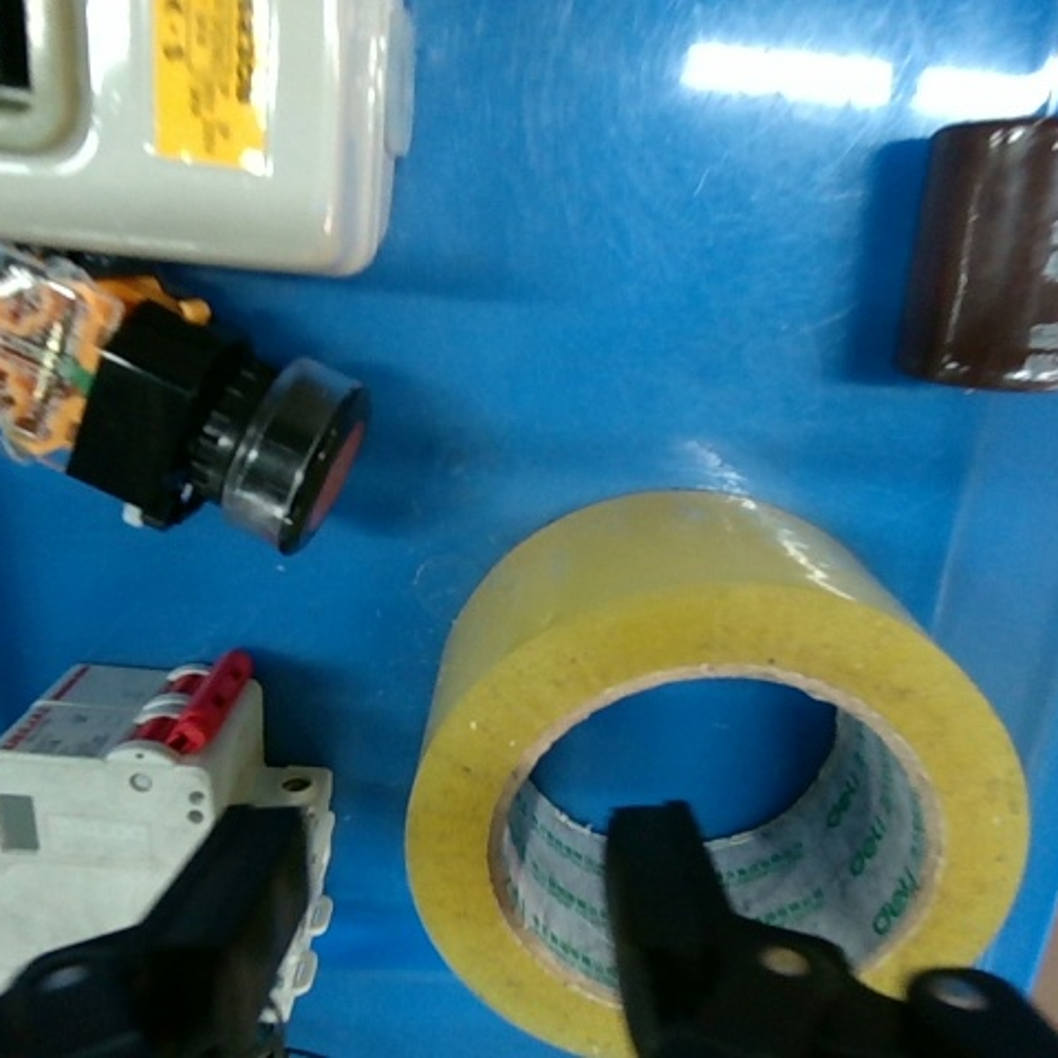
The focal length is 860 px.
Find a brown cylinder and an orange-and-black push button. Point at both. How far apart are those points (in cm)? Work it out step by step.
Brown cylinder: at (1017, 254), depth ≈ 13.8 cm
Orange-and-black push button: at (150, 408), depth ≈ 14.6 cm
Gap across the image ≈ 14.6 cm
Depth gap = 14.6 - 13.8 = 0.8 cm
Straight-line distance = √(gap across the image² + depth gap²) = √(14.6² + 0.8²) = 14.6 cm
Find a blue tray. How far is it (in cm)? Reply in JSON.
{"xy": [679, 287], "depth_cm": 16.5}
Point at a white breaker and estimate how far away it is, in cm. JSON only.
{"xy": [106, 818], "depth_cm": 16.8}
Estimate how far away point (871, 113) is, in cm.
15.3
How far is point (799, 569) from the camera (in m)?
0.145
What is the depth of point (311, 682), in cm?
19.8
